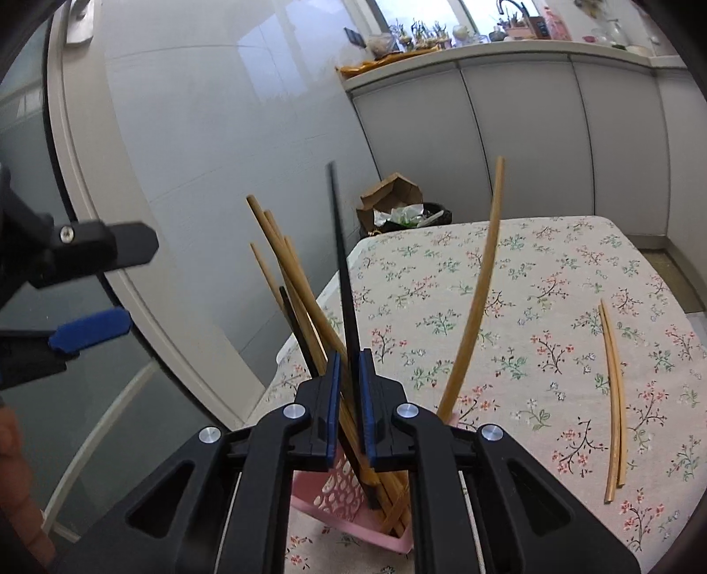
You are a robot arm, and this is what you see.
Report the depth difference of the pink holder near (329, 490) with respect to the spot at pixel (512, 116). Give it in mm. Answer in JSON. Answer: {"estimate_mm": -467}
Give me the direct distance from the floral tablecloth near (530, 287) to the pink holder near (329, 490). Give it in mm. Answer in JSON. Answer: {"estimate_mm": 341}
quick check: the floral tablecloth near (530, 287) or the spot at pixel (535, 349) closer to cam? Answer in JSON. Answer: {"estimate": "spot at pixel (535, 349)"}
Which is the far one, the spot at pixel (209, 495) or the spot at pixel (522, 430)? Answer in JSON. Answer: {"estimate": "spot at pixel (522, 430)"}
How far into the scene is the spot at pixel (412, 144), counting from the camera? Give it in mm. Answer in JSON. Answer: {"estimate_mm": 829}
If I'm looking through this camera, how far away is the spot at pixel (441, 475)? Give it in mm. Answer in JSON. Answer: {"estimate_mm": 51}
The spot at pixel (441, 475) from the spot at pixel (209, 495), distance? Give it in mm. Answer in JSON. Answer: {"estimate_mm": 55}
